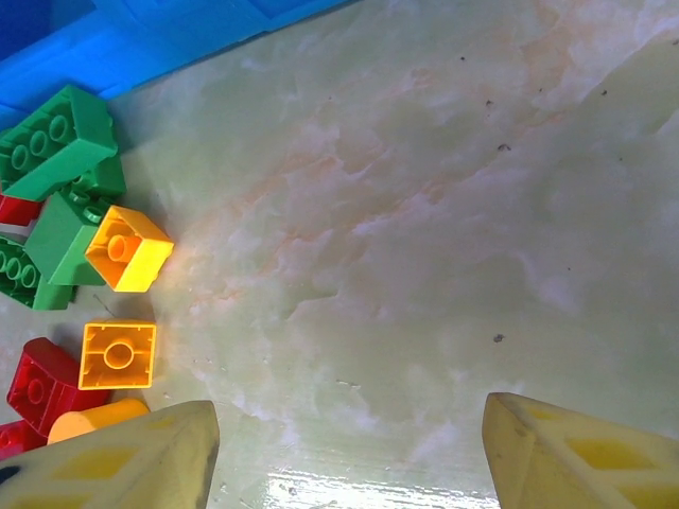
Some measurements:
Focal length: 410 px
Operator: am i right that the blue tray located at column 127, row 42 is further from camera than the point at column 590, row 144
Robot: yes
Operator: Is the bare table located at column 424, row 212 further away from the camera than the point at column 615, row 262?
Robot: yes
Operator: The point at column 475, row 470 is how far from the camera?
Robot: 15.0 centimeters
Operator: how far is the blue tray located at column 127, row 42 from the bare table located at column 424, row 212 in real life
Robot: 14.9 centimeters
